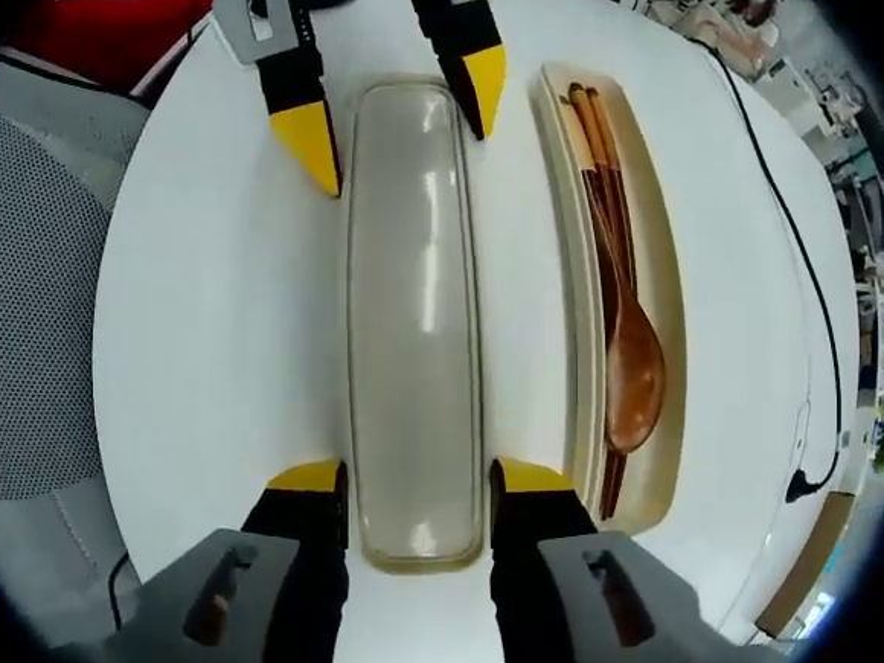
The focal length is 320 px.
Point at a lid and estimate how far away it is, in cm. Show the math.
Location: (412, 299)
Edge pixels: (347, 328), (478, 323)
Span in the image = √((478 − 347)² + (328 − 323)²) = 131 px
Physical span ≈ 5.1 cm
Distance = focal length × physical span ÷ span in the image = 320 × 5.1 ÷ 131 = 12.5 cm
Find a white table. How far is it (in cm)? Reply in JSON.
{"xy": [229, 299], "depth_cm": 12.8}
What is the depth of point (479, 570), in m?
0.113
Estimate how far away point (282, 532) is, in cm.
6.1
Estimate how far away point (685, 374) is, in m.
0.099
